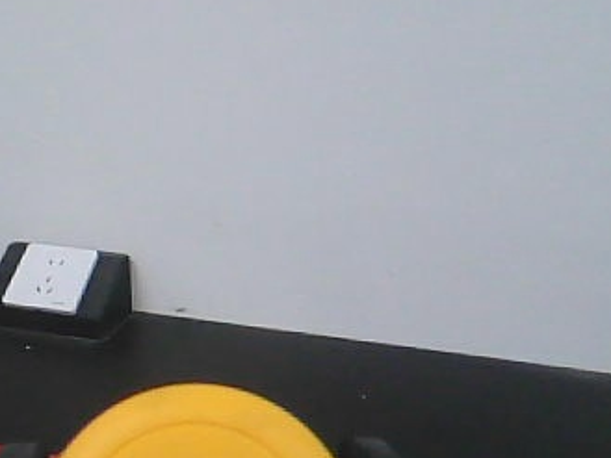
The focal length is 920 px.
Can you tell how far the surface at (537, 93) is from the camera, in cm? 88.2 cm.
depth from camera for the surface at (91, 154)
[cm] 98.7 cm.
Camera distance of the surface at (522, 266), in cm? 93.3 cm.
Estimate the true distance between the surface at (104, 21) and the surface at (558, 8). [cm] 43.0 cm.
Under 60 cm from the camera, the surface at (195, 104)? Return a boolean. False
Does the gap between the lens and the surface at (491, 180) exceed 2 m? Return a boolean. False
